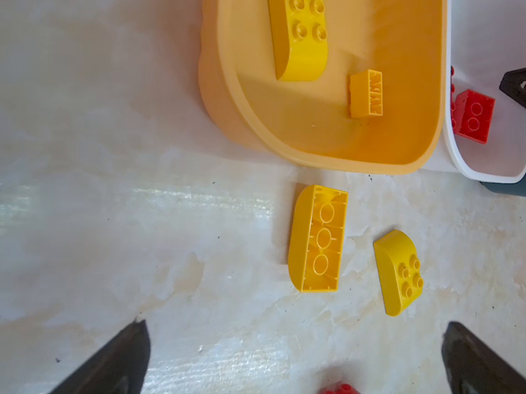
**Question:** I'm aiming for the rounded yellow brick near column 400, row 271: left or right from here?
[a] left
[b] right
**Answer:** b

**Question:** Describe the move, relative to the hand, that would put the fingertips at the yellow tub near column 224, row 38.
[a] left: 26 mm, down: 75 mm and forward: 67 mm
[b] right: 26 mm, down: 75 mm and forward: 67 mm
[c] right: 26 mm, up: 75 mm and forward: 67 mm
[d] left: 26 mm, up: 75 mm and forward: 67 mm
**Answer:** d

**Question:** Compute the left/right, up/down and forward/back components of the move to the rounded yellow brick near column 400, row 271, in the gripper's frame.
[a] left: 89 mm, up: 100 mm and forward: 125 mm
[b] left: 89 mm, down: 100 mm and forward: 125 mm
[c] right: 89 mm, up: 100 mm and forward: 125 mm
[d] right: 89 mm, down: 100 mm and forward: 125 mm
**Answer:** d

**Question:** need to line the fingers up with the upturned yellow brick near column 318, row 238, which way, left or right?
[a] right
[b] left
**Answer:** a

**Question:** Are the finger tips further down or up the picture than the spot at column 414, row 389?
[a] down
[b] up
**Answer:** b

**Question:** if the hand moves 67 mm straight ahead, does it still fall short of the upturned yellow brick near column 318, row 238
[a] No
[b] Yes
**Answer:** b

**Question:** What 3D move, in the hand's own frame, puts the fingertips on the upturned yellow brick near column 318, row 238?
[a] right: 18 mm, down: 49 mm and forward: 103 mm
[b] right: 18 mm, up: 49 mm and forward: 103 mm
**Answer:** a

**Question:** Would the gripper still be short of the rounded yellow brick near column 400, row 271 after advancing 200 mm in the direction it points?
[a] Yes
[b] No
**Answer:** b

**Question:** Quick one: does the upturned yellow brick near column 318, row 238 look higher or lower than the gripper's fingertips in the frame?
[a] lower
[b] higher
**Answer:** b

